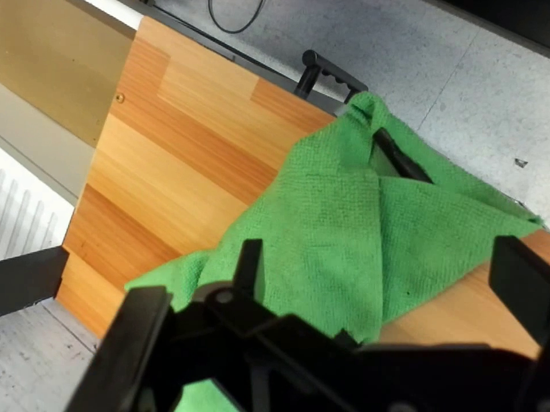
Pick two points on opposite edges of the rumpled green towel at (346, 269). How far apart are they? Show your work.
Real size ≈ 10.5 cm
Opposite edges: (274, 180), (388, 322)
Apparent size = √((388 − 274)² + (322 − 180)²) = 182 px
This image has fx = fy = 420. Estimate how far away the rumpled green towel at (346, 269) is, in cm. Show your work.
Depth = focal length × real size ÷ apparent size = 420 × 10.5 ÷ 182 = 24.2 cm
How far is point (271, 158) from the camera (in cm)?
26.7
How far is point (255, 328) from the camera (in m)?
0.095
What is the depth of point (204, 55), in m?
0.281
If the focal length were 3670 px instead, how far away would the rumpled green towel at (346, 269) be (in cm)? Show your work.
Depth = focal length × real size ÷ apparent size = 3670 × 10.5 ÷ 182 = 211.7 cm
